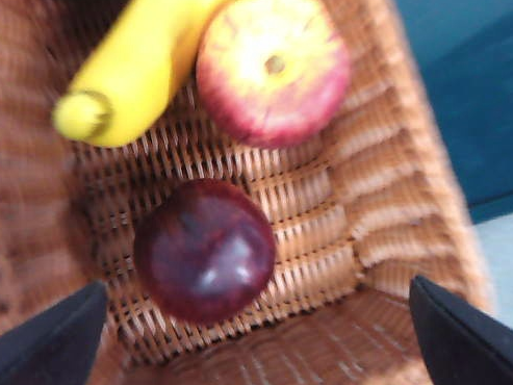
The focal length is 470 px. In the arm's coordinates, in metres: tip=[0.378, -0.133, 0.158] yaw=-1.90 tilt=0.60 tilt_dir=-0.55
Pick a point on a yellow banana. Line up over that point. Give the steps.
Yellow banana: pixel (159, 32)
Spot straight below the gripper: (238, 291)
Offset right in the image ≈ -0.034 m
Offset up in the image ≈ 0.110 m
Image right, in the arm's axes = (cos(yaw), sin(yaw)) = (cos(-1.90), sin(-1.90)) = (-0.323, -0.946)
Image up, in the arm's axes = (-sin(yaw), cos(yaw)) = (0.946, -0.323)
Move = offset right × image right + offset up × image up = -0.034 × (-0.323, -0.946) + 0.110 × (0.946, -0.323) = (0.115, -0.003) m
Target = tip + move = (0.378, -0.133) + (0.115, -0.003) = (0.493, -0.136) m
Distance to move = √(0.115² + (-0.003)²) = 0.115 m
Lined up before moving (within 0.02 m)? 0.115 ≥ 0.02, so no
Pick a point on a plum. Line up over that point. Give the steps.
Plum: pixel (205, 252)
Spot straight below the gripper: (238, 291)
Offset right in the image ≈ -0.012 m
Offset up in the image ≈ 0.015 m
Image right, in the arm's axes = (cos(yaw), sin(yaw)) = (cos(-1.90), sin(-1.90)) = (-0.323, -0.946)
Image up, in the arm's axes = (-sin(yaw), cos(yaw)) = (0.946, -0.323)
Move = offset right × image right + offset up × image up = -0.012 × (-0.323, -0.946) + 0.015 × (0.946, -0.323) = (0.018, 0.007) m
Target = tip + move = (0.378, -0.133) + (0.018, 0.007) = (0.396, -0.126) m
Distance to move = √(0.018² + 0.007²) = 0.019 m
Lined up before moving (within 0.02 m)? 0.019 < 0.02, so yes
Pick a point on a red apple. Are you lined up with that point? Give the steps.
Red apple: pixel (273, 67)
Spot straight below the gripper: (238, 291)
Offset right in the image ≈ 0.014 m
Offset up in the image ≈ 0.090 m
Image right, in the arm's axes = (cos(yaw), sin(yaw)) = (cos(-1.90), sin(-1.90)) = (-0.323, -0.946)
Image up, in the arm's axes = (-sin(yaw), cos(yaw)) = (0.946, -0.323)
Move = offset right × image right + offset up × image up = 0.014 × (-0.323, -0.946) + 0.090 × (0.946, -0.323) = (0.081, -0.042) m
Target = tip + move = (0.378, -0.133) + (0.081, -0.042) = (0.459, -0.175) m
Distance to move = √(0.081² + (-0.042)²) = 0.091 m
Lined up (within 0.02 m)? 0.091 ≥ 0.02, so no
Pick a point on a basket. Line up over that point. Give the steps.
Basket: pixel (14, 136)
Spot straight below the gripper: (238, 291)
Offset right in the image ≈ -0.092 m
Offset up in the image ≈ 0.064 m
Image right, in the arm's axes = (cos(yaw), sin(yaw)) = (cos(-1.90), sin(-1.90)) = (-0.323, -0.946)
Image up, in the arm's axes = (-sin(yaw), cos(yaw)) = (0.946, -0.323)
Move = offset right × image right + offset up × image up = -0.092 × (-0.323, -0.946) + 0.064 × (0.946, -0.323) = (0.090, 0.066) m
Target = tip + move = (0.378, -0.133) + (0.090, 0.066) = (0.468, -0.067) m
Distance to move = √(0.090² + 0.066²) = 0.112 m
Lined up before moving (within 0.02 m)? 0.112 ≥ 0.02, so no
